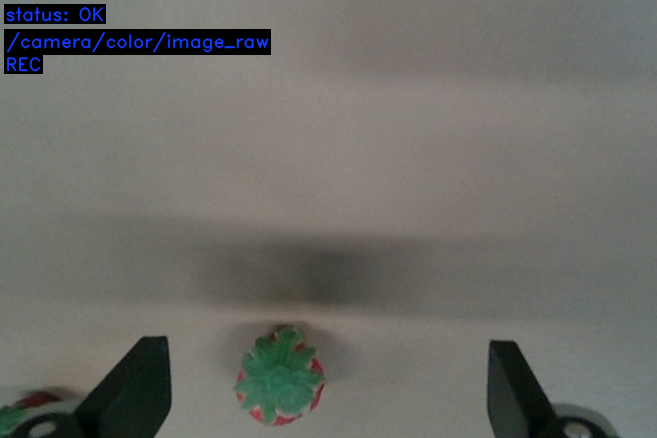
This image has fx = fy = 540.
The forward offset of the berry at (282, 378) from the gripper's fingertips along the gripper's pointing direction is 3 cm.
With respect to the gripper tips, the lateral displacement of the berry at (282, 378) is 2 cm to the left.
